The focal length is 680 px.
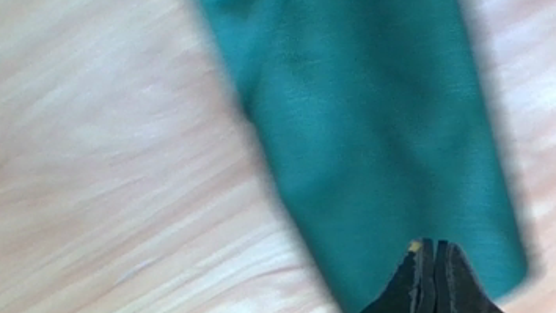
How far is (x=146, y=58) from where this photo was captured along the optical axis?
23.1 centimetres

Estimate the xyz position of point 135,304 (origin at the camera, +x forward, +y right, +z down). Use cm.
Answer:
(25.8, -4.8, 5.3)

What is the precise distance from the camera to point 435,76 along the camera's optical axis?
23.1 cm

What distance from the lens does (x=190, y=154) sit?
24.1 centimetres

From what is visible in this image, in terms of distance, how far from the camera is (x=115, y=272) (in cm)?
25.4

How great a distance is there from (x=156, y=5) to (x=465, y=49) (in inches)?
3.98

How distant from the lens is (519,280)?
0.844 feet

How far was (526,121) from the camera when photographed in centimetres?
23.8

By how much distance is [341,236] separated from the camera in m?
0.250

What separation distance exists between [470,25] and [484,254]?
8.8cm

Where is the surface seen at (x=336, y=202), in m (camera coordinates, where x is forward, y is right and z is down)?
(0.246, 0.022, 0.016)

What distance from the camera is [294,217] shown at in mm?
248

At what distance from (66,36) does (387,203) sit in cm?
11.7

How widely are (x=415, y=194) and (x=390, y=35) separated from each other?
2.30 inches

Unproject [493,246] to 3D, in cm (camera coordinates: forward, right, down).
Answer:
(25.1, 8.3, 3.5)

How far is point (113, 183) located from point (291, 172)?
0.058 metres

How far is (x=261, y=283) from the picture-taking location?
257 millimetres

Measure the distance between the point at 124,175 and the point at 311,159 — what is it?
0.202 feet
